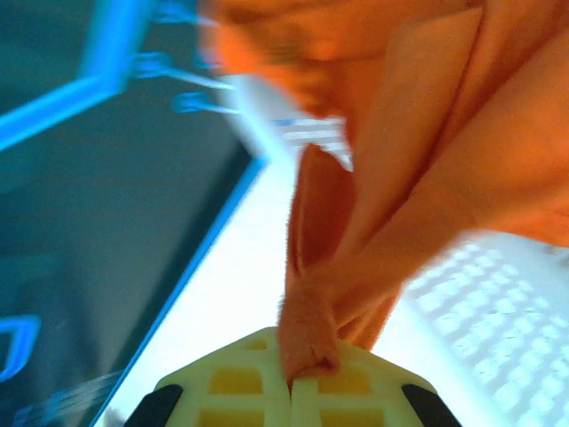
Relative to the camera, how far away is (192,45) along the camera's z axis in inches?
8.76

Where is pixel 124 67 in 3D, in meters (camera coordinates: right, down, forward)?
(-0.098, -0.091, 0.209)

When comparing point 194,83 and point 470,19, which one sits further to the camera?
point 194,83

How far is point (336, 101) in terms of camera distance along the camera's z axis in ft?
0.64

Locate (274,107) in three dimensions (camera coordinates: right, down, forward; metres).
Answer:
(-0.006, -0.059, 0.188)

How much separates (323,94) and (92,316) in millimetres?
367

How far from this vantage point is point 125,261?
354 mm

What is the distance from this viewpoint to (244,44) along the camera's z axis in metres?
0.17

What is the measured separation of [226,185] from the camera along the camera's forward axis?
35.2 centimetres

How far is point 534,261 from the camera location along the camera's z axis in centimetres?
18.8

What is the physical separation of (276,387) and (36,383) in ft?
1.75

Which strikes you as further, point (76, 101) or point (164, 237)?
point (164, 237)

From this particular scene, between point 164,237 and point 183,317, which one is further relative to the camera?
point 183,317

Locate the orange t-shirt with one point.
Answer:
(427, 160)

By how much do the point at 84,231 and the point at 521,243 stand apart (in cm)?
31.7

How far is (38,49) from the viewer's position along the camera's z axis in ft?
0.58

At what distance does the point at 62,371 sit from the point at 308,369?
0.53 meters

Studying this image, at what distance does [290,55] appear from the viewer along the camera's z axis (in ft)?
0.60
